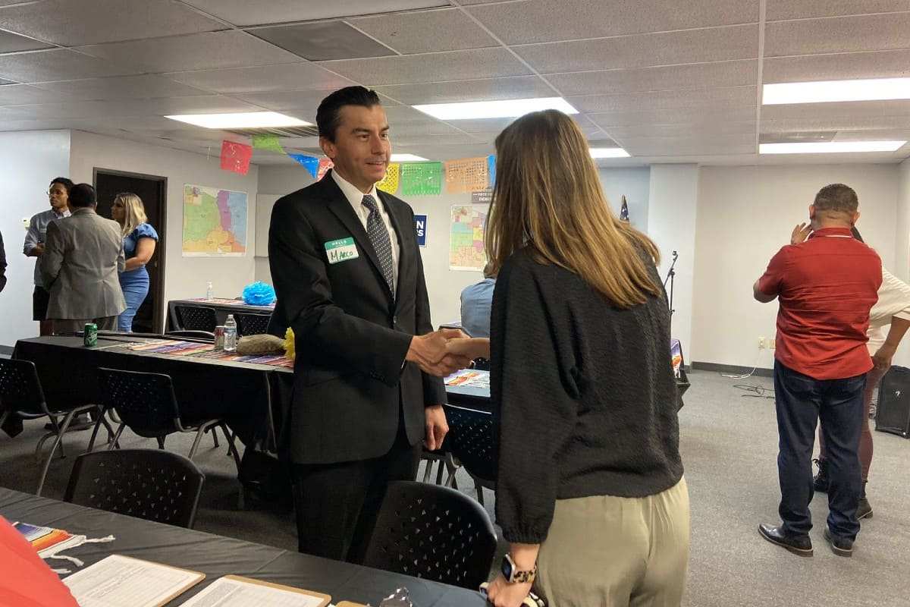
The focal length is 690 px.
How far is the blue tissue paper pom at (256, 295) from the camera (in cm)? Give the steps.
Edges: (241, 294), (275, 294)
Actual span ≈ 31.1 cm
Span in the image = 275 − 241 = 34 px
Distance = focal length × actual span / span in the image = 690 × 31.1 / 34 = 631.1 cm
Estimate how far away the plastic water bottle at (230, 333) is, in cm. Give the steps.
Edges: (230, 314), (230, 352)
Actual span ≈ 21.6 cm
Span in the image = 352 − 314 = 38 px
Distance = focal length × actual span / span in the image = 690 × 21.6 / 38 = 392.2 cm
